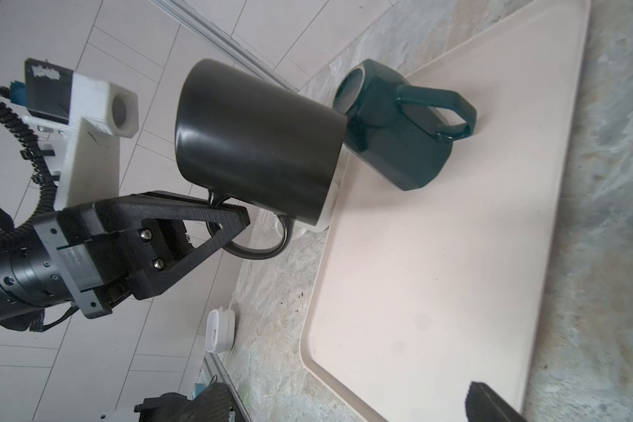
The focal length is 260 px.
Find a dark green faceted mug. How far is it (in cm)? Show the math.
Location: (398, 139)
Opposite edges: (347, 74), (448, 158)
Span in pixels = √((448 - 347)² + (158 - 74)²) = 131 px
True span ≈ 12.7 cm
Distance from the camera = focal length · true span / span in pixels = 260 · 12.7 / 131 = 25.2 cm
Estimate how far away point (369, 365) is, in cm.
28.3
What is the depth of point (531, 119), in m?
0.220
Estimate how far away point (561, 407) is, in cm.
16.1
